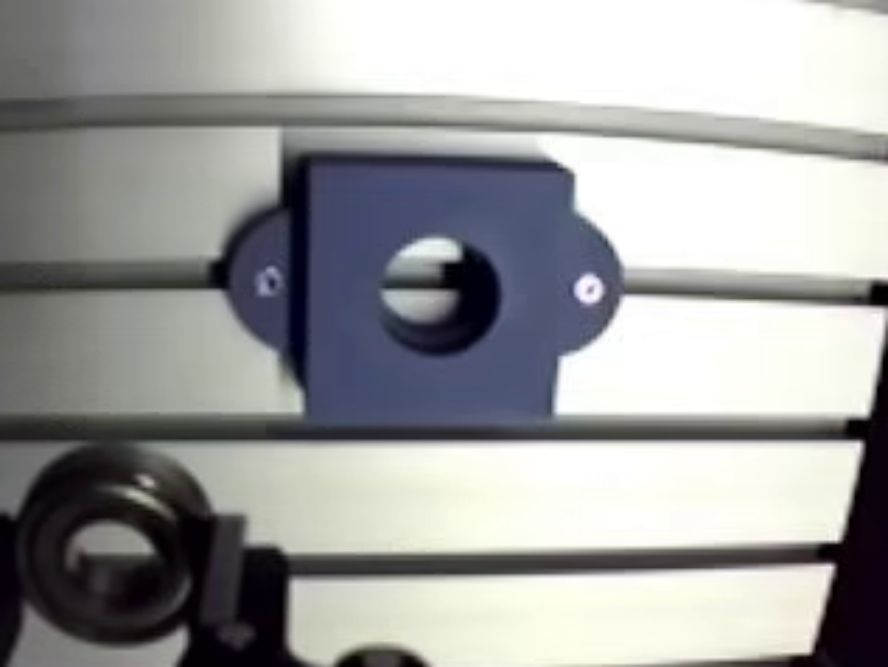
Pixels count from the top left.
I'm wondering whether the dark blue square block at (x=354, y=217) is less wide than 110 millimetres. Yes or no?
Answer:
Yes.
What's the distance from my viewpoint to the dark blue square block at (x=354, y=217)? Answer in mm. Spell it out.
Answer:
Two hundred eighty-eight millimetres.
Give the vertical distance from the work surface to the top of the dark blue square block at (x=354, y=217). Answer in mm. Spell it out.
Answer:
Twenty-six millimetres.
